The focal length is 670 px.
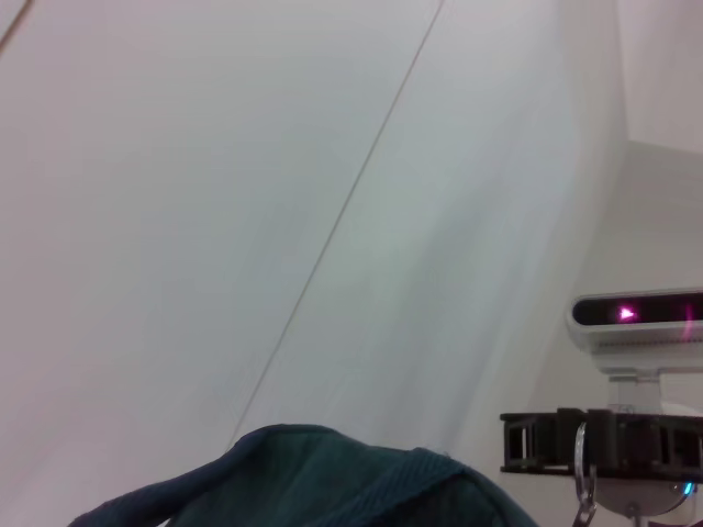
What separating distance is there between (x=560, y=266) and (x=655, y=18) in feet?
2.006

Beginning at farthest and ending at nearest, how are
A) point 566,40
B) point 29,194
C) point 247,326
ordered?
point 566,40, point 247,326, point 29,194

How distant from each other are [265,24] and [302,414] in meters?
0.405

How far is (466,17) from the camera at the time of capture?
803mm

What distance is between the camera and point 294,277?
63.9cm

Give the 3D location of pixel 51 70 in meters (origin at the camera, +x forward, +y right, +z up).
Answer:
(0.398, -0.173, 0.115)

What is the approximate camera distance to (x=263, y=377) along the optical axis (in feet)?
2.123

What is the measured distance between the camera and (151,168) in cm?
47.1

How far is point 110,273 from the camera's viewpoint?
0.467m

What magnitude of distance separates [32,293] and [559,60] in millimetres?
949

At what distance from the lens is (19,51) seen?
0.380 meters

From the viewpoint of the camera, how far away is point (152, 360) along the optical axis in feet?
1.713

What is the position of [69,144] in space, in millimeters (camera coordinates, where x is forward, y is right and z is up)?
(419, -170, 76)

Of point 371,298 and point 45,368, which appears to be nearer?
point 45,368

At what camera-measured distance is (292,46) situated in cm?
56.3

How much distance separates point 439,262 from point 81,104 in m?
0.568

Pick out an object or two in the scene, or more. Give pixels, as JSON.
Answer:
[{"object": "ring", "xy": [581, 467]}]

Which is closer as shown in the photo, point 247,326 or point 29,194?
point 29,194
